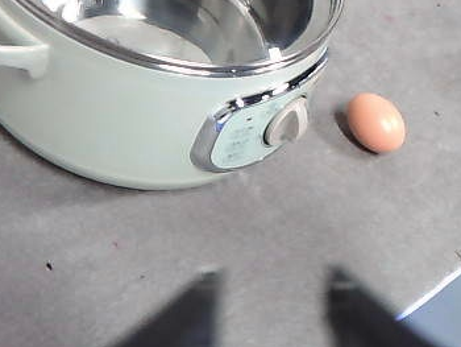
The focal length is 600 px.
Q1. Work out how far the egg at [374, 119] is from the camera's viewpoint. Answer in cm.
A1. 51.3

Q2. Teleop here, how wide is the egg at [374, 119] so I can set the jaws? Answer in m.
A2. 0.046

